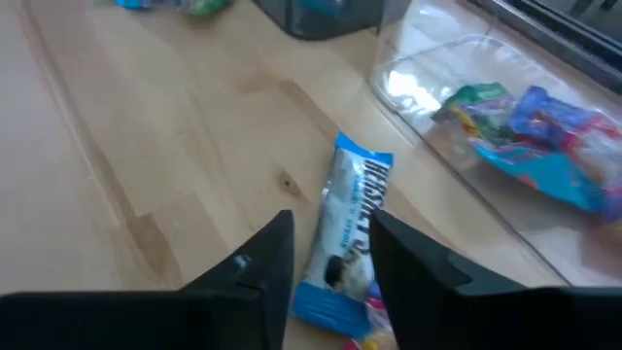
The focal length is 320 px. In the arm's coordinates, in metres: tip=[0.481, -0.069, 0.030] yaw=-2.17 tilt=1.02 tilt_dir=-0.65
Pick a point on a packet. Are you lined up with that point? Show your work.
Packet: at (333, 287)
Going straight down, the gripper lands at: (331, 252)
Gap right in the image ~ 0.001 m
Gap up in the image ~ -0.012 m
Image right, in the arm's axes = (cos(yaw), sin(yaw)) = (cos(-2.17), sin(-2.17)) = (-0.564, -0.826)
Image up, in the arm's axes = (-sin(yaw), cos(yaw)) = (0.826, -0.564)
Move = gap right * image right + gap up * image up = 0.001 * (-0.564, -0.826) + (-0.012) * (0.826, -0.564) = (-0.010, 0.006) m
Goal = tip + move = (0.481, -0.069) + (-0.010, 0.006) = (0.471, -0.063) m
Length of the move = sqrt((-0.010)**2 + 0.006**2) = 0.012 m
Lined up (within 0.02 m)? 0.012 < 0.02, so yes
